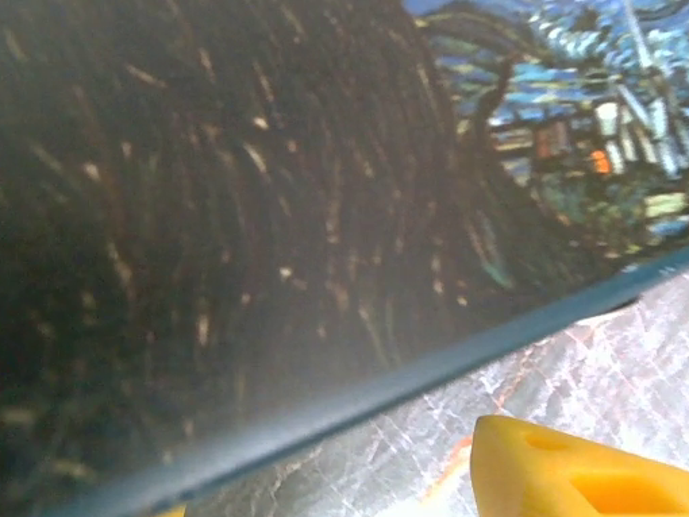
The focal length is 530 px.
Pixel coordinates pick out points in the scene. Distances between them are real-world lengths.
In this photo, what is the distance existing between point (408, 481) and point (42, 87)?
0.116 metres

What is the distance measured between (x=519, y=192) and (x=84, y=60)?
0.038 m

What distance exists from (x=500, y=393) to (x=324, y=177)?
0.390 ft

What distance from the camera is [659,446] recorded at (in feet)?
0.565

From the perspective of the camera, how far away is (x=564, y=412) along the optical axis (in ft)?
0.505

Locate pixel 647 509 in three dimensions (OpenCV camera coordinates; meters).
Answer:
(0.037, 0.031, 0.067)

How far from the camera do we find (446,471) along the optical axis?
131 mm

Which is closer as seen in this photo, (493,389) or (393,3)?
(393,3)

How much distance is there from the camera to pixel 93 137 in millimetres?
35

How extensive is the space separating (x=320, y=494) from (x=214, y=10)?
4.00 inches

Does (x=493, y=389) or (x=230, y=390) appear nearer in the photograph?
(x=230, y=390)

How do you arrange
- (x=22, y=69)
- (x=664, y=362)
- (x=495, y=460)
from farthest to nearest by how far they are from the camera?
(x=664, y=362) → (x=495, y=460) → (x=22, y=69)

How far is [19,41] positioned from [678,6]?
7.8 cm

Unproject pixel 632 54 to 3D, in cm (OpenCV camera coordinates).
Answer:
(3.4, -2.4, 6.3)

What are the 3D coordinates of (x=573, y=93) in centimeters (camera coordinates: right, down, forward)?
(2.4, -1.7, 5.6)

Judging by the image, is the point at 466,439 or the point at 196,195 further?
the point at 466,439

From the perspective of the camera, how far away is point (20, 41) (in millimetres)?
35

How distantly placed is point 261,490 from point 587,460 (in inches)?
2.47

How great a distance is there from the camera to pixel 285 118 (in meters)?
0.040

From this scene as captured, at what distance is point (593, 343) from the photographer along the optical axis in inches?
6.51

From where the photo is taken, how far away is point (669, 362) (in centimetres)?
18.3

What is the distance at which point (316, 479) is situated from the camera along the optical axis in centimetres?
11.4

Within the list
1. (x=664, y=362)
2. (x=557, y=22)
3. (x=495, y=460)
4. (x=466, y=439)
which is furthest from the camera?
(x=664, y=362)
